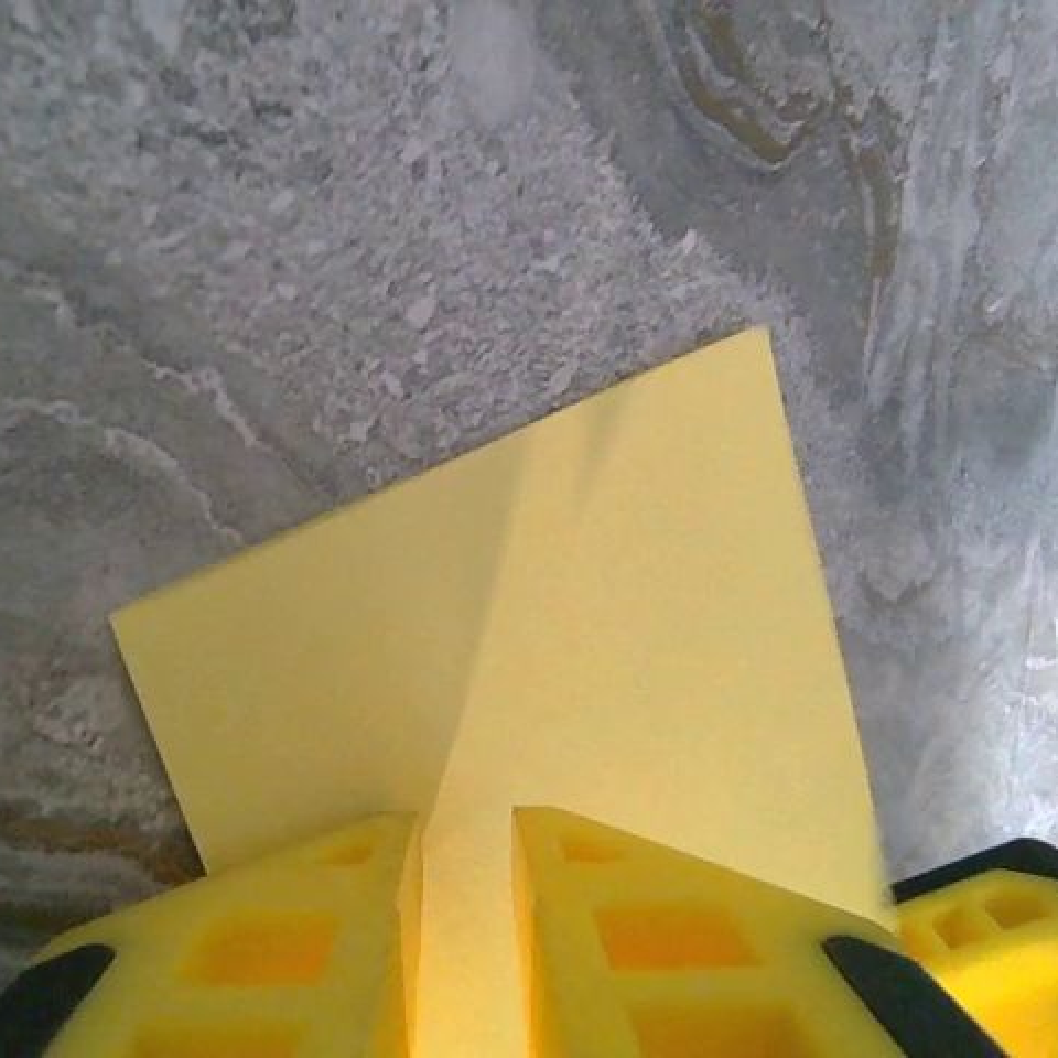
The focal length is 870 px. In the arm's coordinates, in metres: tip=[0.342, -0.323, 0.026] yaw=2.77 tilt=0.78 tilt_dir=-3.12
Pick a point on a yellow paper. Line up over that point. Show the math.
Yellow paper: at (574, 618)
Going straight down, the gripper lands at: (417, 829)
Error right in the image ≈ 0.026 m
Error up in the image ≈ 0.020 m
Image right, in the arm's axes = (cos(yaw), sin(yaw)) = (cos(2.77), sin(2.77)) = (-0.932, 0.363)
Image up, in the arm's axes = (-sin(yaw), cos(yaw)) = (-0.363, -0.932)
Move = error right × image right + error up × image up = 0.026 × (-0.932, 0.363) + 0.020 × (-0.363, -0.932) = (-0.031, -0.009) m
Target = tip + move = (0.342, -0.323) + (-0.031, -0.009) = (0.311, -0.332) m
Distance to move = √((-0.031)² + (-0.009)²) = 0.032 m
Lined up to begin with (within 0.02 m)? 0.032 ≥ 0.02, so no
